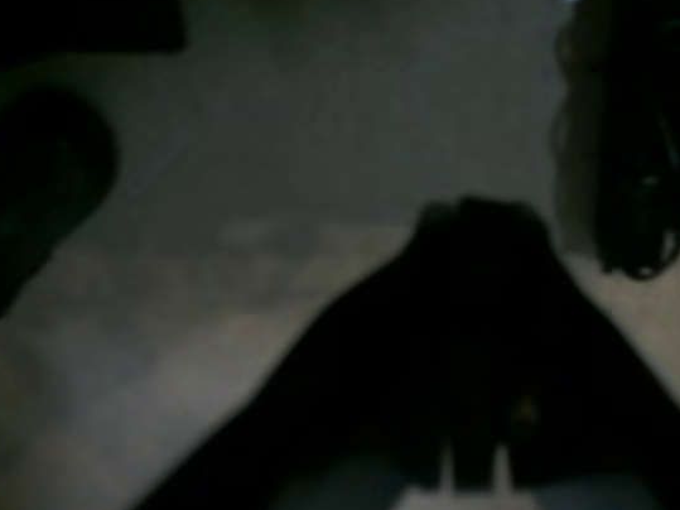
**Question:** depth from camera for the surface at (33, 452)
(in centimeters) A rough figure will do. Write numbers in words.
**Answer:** Ninety-three centimetres

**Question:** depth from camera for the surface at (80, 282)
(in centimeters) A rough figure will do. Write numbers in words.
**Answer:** Seventy-six centimetres

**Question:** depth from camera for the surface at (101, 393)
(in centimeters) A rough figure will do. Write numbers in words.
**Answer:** Eighty-five centimetres

